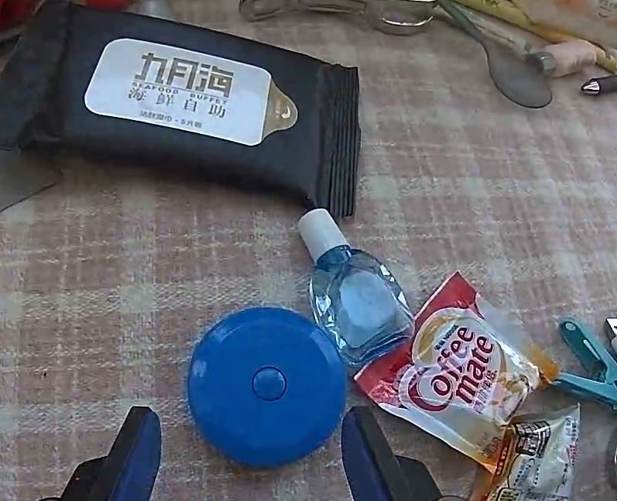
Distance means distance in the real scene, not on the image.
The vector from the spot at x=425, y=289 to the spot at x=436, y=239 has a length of 23 millimeters.
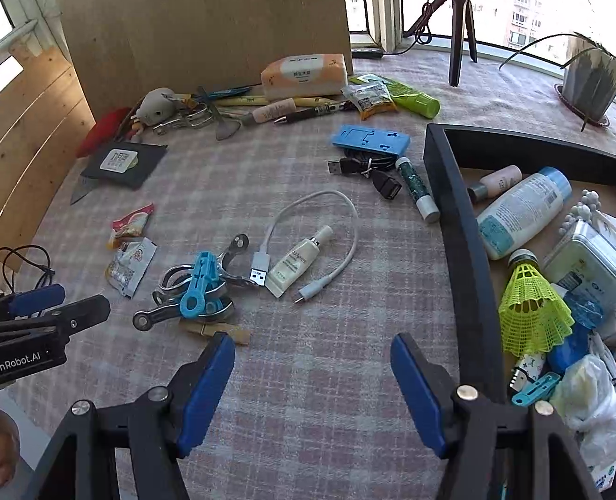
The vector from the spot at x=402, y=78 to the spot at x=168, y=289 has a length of 419 millimeters.
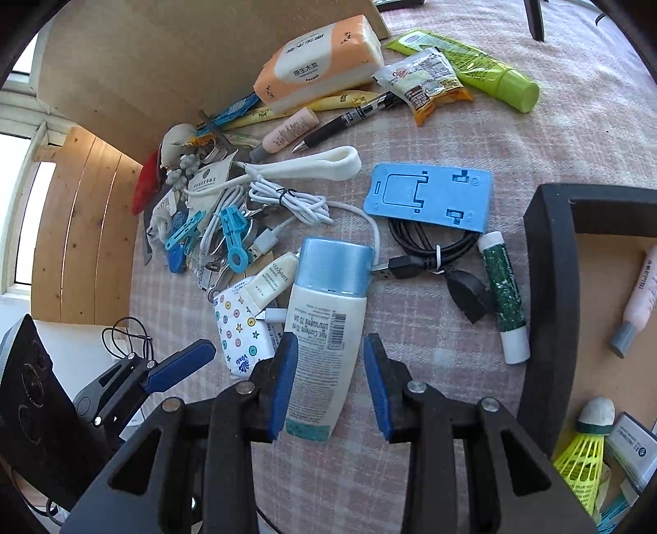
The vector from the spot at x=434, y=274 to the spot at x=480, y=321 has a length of 39 millimeters.
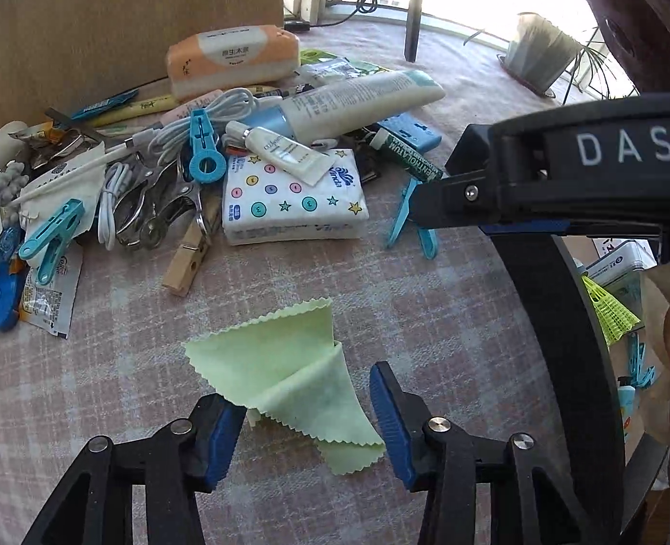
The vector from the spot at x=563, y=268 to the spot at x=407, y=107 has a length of 138 millimeters.
